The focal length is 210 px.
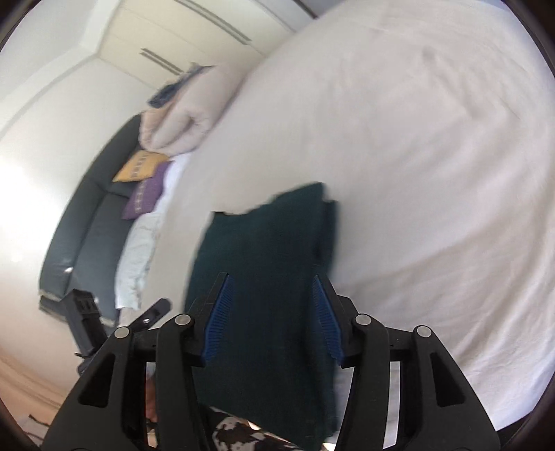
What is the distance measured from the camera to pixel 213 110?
1.094m

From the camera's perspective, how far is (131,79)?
2201 millimetres

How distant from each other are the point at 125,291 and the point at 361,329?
3.970 ft

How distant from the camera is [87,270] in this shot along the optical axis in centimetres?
120.1

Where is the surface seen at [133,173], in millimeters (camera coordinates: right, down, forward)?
(-1092, -445, 1428)

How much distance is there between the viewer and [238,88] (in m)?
1.214

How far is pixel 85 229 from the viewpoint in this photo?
128.5 centimetres

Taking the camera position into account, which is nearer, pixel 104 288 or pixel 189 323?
pixel 189 323

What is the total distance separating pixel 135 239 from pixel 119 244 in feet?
1.333

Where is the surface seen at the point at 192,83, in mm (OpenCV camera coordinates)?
(-498, -942, 1087)

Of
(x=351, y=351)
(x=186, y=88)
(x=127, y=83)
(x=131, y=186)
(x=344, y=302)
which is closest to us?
(x=351, y=351)

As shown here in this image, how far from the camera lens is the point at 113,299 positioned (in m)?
1.182

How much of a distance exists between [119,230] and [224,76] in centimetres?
138.5

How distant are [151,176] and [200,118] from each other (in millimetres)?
601

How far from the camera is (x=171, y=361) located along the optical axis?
0.171 ft

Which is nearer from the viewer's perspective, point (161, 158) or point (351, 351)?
point (351, 351)

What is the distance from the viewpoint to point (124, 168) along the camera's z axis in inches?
58.99

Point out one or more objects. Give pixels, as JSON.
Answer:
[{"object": "garment", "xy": [271, 250]}, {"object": "dark headboard", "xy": [80, 222]}, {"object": "patterned cloth", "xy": [239, 433]}]
